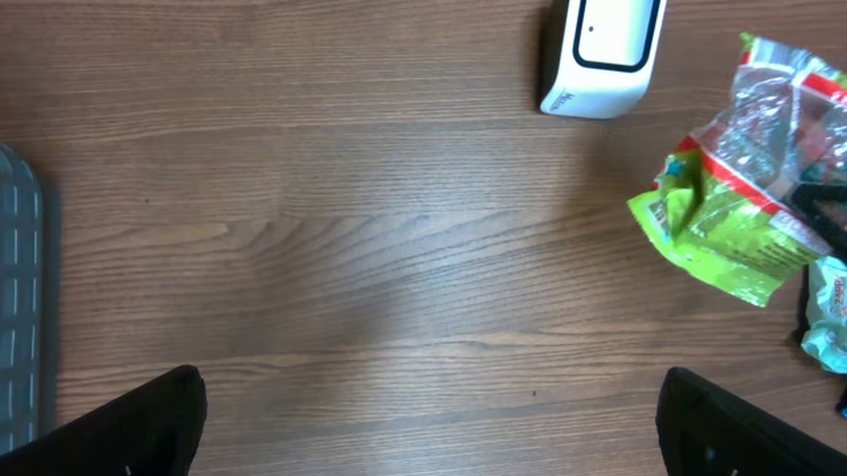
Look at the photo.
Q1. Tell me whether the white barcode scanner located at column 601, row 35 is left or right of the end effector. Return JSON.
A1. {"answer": "right"}

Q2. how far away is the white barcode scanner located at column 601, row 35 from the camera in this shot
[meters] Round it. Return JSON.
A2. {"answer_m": 0.38}

